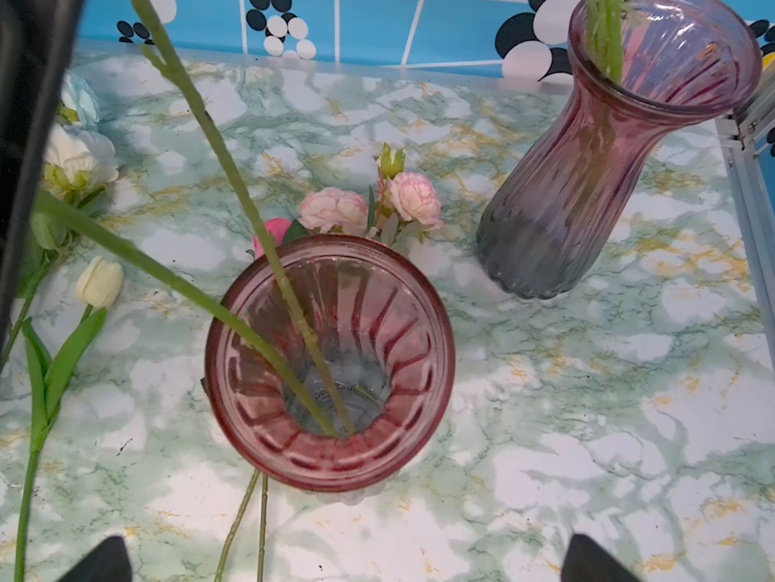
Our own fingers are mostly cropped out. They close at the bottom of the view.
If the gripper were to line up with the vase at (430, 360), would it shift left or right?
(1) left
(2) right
2
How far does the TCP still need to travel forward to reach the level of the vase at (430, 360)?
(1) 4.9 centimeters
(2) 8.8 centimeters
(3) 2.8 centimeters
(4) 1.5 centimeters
2
